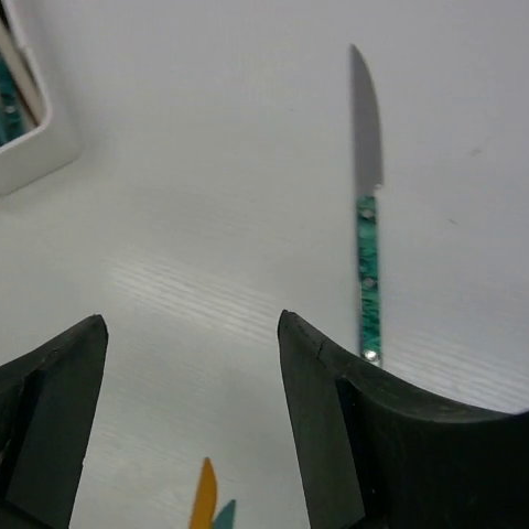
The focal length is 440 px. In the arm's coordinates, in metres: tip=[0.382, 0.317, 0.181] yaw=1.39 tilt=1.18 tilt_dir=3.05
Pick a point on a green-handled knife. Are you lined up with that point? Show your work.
Green-handled knife: at (366, 241)
Spot straight below the gripper: (250, 360)
Error right in the image ≈ 0.081 m
Error up in the image ≈ 0.073 m
Image right, in the arm's axes = (cos(yaw), sin(yaw)) = (cos(1.39), sin(1.39)) = (0.180, 0.984)
Image up, in the arm's axes = (-sin(yaw), cos(yaw)) = (-0.984, 0.180)
Move = error right * image right + error up * image up = 0.081 * (0.180, 0.984) + 0.073 * (-0.984, 0.180) = (-0.057, 0.093) m
New position = tip + move = (0.382, 0.317) + (-0.057, 0.093) = (0.325, 0.410) m
Length of the move = sqrt((-0.057)^2 + 0.093^2) = 0.109 m
Lined up (within 0.02 m)? 0.109 >= 0.02, so no
